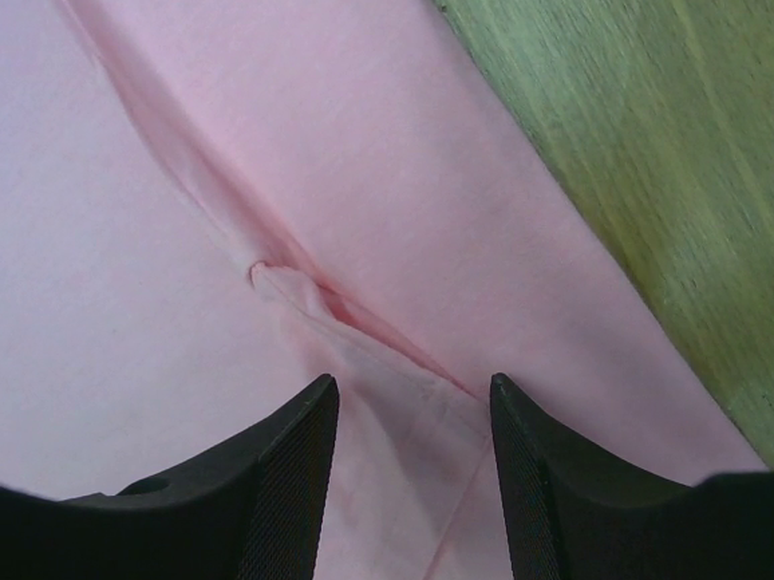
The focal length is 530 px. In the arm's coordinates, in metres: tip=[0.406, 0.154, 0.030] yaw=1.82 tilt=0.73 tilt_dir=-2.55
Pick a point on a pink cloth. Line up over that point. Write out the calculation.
Pink cloth: pixel (331, 138)
Where the gripper would land: (422, 374)
Error right in the image ≈ -0.028 m
Error up in the image ≈ 0.070 m
Image right, in the arm's axes = (cos(yaw), sin(yaw)) = (cos(1.82), sin(1.82)) = (-0.247, 0.969)
Image up, in the arm's axes = (-sin(yaw), cos(yaw)) = (-0.969, -0.247)
Move = error right × image right + error up × image up = -0.028 × (-0.247, 0.969) + 0.070 × (-0.969, -0.247) = (-0.061, -0.044) m
Target = tip + move = (0.406, 0.154) + (-0.061, -0.044) = (0.345, 0.110) m
Length of the move = √((-0.061)² + (-0.044)²) = 0.075 m
Lined up before the move (within 0.02 m)? 0.075 ≥ 0.02, so no
